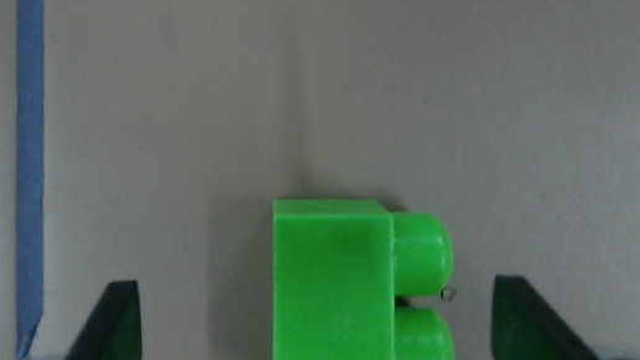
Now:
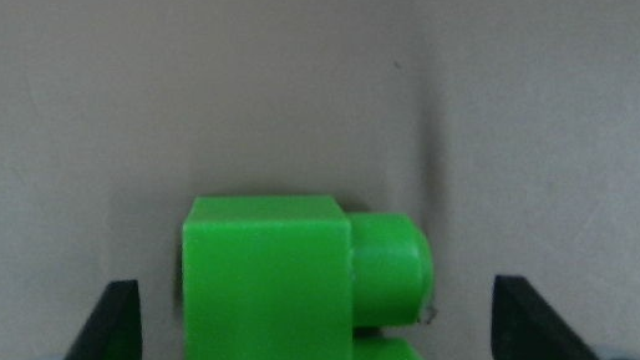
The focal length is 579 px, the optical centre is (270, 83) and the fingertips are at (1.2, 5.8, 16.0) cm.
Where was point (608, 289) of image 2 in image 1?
[590, 276]
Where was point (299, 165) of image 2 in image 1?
[352, 175]
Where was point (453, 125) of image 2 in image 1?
[469, 146]
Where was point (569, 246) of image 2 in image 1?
[559, 241]
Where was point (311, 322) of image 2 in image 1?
[365, 290]
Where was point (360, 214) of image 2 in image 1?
[399, 213]
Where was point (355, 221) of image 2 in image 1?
[396, 216]
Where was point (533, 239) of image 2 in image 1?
[531, 236]
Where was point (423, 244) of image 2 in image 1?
[446, 235]
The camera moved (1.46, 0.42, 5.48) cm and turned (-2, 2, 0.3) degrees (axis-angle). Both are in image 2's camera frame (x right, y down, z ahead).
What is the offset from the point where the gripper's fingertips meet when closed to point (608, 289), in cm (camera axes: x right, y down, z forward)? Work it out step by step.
In image 1: (590, 276)
Lens distortion: small
With the camera's turn undone = (590, 276) rotated by (2, -2, -0.3) degrees = (562, 249)
Shift in x = 562 − 608 = -46 px
Pixels from centre = 562 − 270 = 292 px
Depth = (focal length × move right − pixels from centre × move ahead) / shift = (579 × 1.46 − 292 × 5.48) / (-46) = (845.34 − 1600.16) / (-46) = -754.82 / (-46) = 16.4 cm
Right of the camera = (x − centre x) × depth / focal length = (608 − 270) × 16.4 / 579 = 9.6 cm
Down from the camera = (y − centre y) × depth / focal length = (289 − 83) × 16.4 / 579 = 5.8 cm
From the fingertips = (right, down, depth) − fingertips = (9.6, 5.8, 16.4) − (1.2, 5.8, 16.0) = (8.4, 0.0, 0.4) cm
Would closing now pinch that exact spot? no
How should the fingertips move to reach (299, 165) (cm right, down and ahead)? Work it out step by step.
In image 1: (352, 175)
Lens distortion: small
With the camera's turn undone = (352, 175) rotated by (2, -2, -0.3) degrees = (332, 154)
Shift in x = 332 − 299 = 33 px
Pixels from centre = 332 − 270 = 62 px
Depth = (focal length × move right − pixels from centre × move ahead) / shift = (579 × 1.46 − 62 × 5.48) / 33 = (845.34 − 339.76) / 33 = 505.58 / 33 = 15.3 cm
Right of the camera = (x − centre x) × depth / focal length = (299 − 270) × 15.3 / 579 = 0.8 cm
Down from the camera = (y − centre y) × depth / focal length = (165 − 83) × 15.3 / 579 = 2.2 cm
From the fingertips = (right, down, depth) − fingertips = (0.8, 2.2, 15.3) − (1.2, 5.8, 16.0) = (-0.4, -3.6, -0.7) cm
Would closing now pinch that exact spot? no
